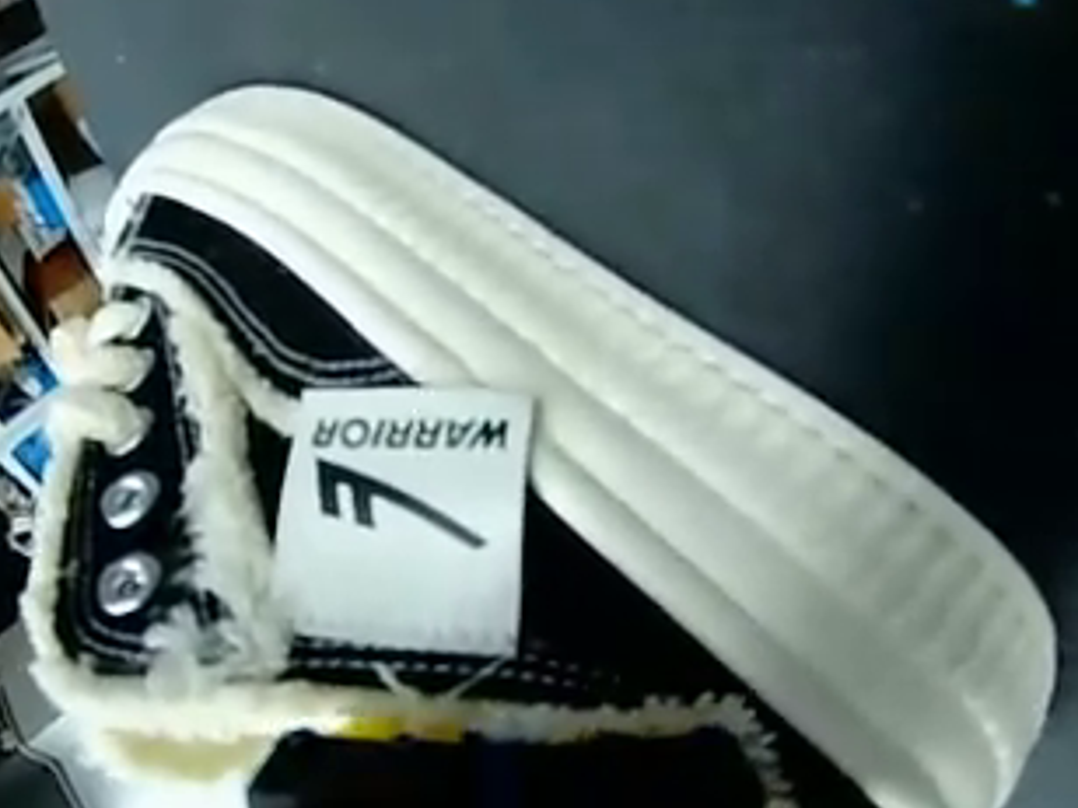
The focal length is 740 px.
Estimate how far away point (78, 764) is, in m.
3.19
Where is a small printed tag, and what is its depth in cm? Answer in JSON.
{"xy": [404, 480], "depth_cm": 9.6}
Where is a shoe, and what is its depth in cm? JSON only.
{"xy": [747, 571], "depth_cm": 8.3}
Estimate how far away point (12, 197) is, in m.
2.14
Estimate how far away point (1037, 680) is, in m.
0.08
